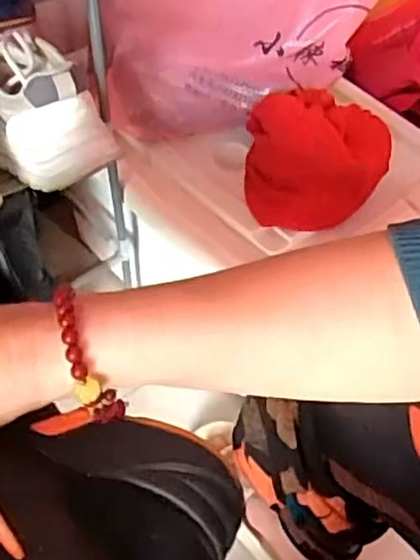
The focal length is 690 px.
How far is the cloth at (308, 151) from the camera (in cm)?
71.6
